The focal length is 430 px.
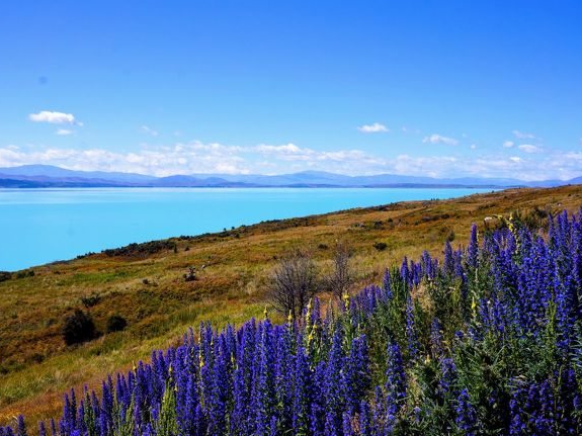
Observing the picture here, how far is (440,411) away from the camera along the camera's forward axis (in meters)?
3.68

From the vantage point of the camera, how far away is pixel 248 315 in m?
18.1

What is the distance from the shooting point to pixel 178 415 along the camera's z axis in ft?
17.0

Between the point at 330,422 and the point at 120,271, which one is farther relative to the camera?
the point at 120,271

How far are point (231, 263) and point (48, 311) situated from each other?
1390 cm

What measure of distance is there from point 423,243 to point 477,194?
48.5m

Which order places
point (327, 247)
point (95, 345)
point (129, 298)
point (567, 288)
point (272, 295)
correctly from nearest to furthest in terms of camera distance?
point (567, 288), point (272, 295), point (95, 345), point (129, 298), point (327, 247)

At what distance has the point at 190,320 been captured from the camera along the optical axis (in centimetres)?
2217

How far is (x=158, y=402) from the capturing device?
6.57 meters

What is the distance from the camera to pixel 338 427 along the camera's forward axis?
13.5 feet

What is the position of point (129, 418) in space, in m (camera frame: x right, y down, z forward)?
(-2.25, 2.78, 5.96)

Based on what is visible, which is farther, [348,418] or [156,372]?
[156,372]

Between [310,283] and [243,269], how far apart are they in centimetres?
1678

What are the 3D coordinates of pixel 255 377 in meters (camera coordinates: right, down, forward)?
(-0.41, 1.83, 4.93)

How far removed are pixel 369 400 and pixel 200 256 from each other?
37514 mm

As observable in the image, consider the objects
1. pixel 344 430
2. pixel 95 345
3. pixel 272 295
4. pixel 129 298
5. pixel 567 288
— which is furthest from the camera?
pixel 129 298

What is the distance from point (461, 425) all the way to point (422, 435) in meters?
0.44

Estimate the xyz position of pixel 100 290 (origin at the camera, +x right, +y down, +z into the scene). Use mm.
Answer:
(-13430, 5152, 30234)

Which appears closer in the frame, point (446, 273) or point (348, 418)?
point (348, 418)

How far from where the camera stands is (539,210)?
91.7 feet

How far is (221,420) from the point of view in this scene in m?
5.10

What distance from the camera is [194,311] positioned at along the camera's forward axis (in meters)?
23.6

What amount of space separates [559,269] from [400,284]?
12.5 ft
